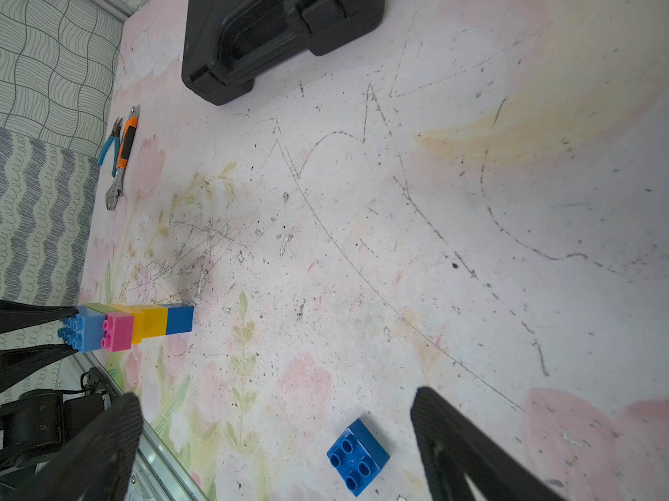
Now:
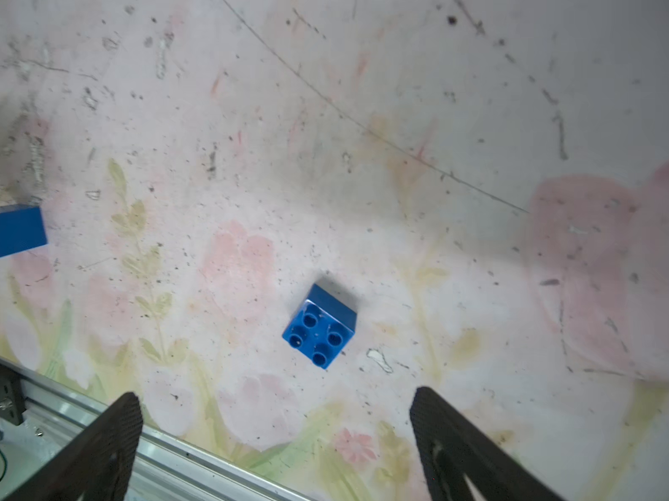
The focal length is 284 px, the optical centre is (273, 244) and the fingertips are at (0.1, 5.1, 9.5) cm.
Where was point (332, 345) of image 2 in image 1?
[362, 474]
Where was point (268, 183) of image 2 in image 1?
[334, 333]
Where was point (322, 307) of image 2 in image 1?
[358, 439]
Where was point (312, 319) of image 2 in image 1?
[348, 445]
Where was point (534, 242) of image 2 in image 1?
[534, 439]
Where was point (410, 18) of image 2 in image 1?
[428, 258]
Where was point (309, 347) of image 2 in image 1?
[346, 471]
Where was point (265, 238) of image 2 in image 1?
[327, 371]
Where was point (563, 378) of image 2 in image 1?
out of view
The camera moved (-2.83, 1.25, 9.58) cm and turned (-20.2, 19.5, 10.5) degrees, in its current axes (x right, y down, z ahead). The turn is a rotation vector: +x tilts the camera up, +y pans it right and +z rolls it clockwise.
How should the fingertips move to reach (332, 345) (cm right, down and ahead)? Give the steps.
Same point in image 1: (362, 474)
Lens distortion: small
With the camera's turn undone = (362, 474) rotated by (20.2, -19.5, -10.5) degrees = (279, 326)
Disparity in x = 279 - 332 = -53 px
Pixels from centre = 279 - 273 = 6 px
Depth = (focal length × move right - pixels from centre × move ahead) / disparity = (284 × (-2.83) - 6 × 9.58) / (-53) = (-803.72 - 57.48) / (-53) = -861.2 / (-53) = 16.2 cm
Right of the camera ≈ 3.4 cm
Down from the camera ≈ 5.4 cm
Offset = (right, down, depth) - fingertips = (3.4, 5.4, 16.2) - (0.1, 5.1, 9.5) = (3.3, 0.3, 6.7) cm
Between the fingers? no
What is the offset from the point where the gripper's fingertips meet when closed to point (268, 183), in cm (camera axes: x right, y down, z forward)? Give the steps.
Same point in image 1: (334, 333)
Lens distortion: small, but non-square pixels can throw off triangulation
Estimated depth ≈ 16.9 cm
Right of the camera ≈ -0.3 cm
Down from the camera ≈ -3.4 cm
Offset = (right, down, depth) - fingertips = (-0.3, -3.4, 16.9) - (0.1, 5.1, 9.5) = (-0.4, -8.5, 7.4) cm
Between the fingers? no
